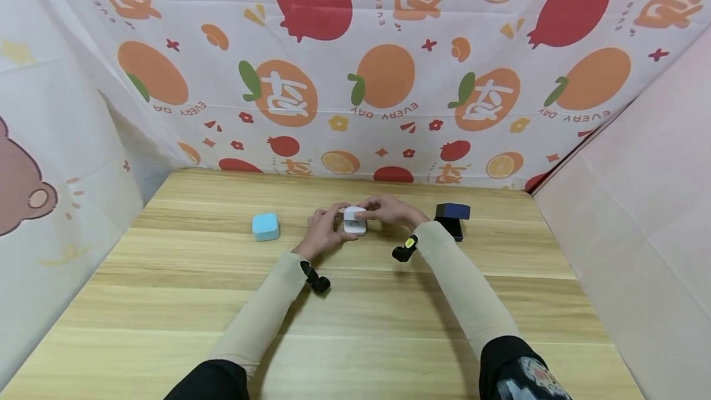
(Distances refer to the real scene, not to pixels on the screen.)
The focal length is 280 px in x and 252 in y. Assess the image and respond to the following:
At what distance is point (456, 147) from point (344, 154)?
0.28 m

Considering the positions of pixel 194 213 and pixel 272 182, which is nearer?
pixel 194 213

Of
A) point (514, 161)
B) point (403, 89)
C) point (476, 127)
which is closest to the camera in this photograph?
point (403, 89)

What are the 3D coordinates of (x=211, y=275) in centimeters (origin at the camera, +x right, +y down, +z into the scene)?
(-27.8, 16.3, 54.9)

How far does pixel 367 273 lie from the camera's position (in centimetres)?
58.8

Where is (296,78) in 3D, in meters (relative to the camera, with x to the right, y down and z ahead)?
(-0.110, -0.252, 0.516)

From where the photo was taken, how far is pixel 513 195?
31.34 inches

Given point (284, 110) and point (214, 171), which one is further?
point (214, 171)

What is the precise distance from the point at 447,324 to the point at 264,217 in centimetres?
44.3

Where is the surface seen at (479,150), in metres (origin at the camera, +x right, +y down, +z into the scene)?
(0.315, -0.140, 0.688)

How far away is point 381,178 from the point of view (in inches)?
30.56

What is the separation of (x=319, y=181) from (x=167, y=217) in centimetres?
37.0

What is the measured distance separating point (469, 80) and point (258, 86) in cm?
40.5

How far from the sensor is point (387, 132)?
2.046ft

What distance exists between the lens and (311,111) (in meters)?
0.58

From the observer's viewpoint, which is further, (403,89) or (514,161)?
(514,161)

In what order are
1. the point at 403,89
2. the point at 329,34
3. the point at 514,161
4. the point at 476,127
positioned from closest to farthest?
the point at 329,34 → the point at 403,89 → the point at 476,127 → the point at 514,161

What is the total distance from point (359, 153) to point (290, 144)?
168 mm

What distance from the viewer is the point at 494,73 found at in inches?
20.29

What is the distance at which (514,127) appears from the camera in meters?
0.62

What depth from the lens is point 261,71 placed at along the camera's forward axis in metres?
0.51

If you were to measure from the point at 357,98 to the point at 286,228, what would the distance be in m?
0.36

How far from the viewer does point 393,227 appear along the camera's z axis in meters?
0.67
